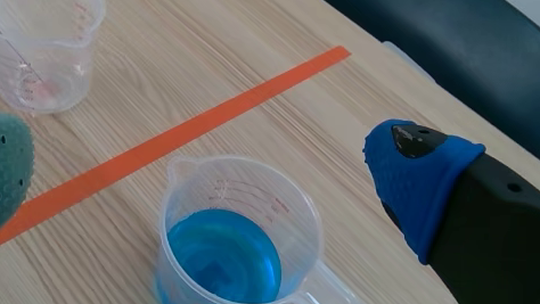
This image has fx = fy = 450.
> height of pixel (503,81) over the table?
about 1.5 cm
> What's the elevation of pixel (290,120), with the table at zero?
about 0.0 cm
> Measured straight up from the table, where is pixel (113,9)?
about 0.0 cm
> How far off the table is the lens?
about 30.0 cm
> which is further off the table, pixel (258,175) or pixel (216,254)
pixel (258,175)
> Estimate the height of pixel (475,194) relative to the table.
about 24.4 cm
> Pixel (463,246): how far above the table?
about 23.4 cm
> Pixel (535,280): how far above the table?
about 24.7 cm
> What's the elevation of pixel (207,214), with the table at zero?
about 3.8 cm
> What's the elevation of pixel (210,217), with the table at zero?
about 3.7 cm
